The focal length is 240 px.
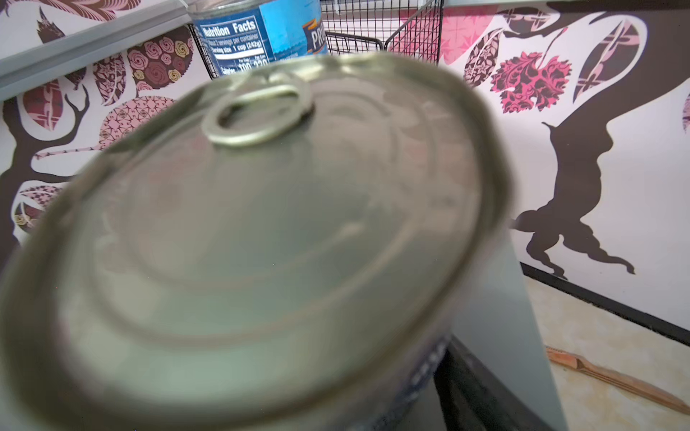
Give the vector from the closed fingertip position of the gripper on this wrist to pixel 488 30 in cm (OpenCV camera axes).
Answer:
(20.2, -26.3, 22.1)

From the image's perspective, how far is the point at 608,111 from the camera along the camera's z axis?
0.978ft

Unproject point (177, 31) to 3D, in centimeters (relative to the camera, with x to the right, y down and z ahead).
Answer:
(-26.8, -27.4, 41.0)

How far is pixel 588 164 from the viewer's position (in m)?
0.344

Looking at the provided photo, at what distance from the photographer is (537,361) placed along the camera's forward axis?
100mm

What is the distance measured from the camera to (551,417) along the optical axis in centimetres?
8.9

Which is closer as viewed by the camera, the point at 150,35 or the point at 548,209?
the point at 150,35

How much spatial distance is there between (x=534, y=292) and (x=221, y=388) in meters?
0.544

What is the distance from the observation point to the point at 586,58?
0.922 ft

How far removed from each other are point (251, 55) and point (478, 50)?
33.5cm

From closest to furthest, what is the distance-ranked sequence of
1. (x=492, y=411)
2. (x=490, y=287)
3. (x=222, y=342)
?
(x=492, y=411) → (x=222, y=342) → (x=490, y=287)

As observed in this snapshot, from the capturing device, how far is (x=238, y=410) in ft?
0.245

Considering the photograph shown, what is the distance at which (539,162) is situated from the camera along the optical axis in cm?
37.9

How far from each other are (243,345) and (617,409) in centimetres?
52.6

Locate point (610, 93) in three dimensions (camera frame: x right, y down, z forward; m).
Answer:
(0.329, -0.123, 0.288)

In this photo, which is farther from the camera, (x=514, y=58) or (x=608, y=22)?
(x=514, y=58)

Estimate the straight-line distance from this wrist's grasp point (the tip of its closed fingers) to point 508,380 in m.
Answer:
0.073

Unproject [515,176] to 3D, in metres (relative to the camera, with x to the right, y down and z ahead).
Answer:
(0.308, -0.045, 0.411)

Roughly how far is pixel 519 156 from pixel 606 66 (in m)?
0.137

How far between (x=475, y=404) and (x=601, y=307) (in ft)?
1.832

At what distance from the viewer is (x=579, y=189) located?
0.370 metres

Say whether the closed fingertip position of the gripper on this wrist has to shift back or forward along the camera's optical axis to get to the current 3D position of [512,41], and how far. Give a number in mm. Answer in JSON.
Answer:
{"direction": "forward", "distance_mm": 214}

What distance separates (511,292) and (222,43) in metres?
0.203

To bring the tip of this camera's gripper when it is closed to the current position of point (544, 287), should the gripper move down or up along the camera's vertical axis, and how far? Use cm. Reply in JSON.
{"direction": "down", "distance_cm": 9.2}

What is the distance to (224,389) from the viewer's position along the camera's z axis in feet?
0.260

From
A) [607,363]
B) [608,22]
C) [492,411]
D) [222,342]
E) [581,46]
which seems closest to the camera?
[492,411]

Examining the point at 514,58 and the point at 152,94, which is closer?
the point at 514,58
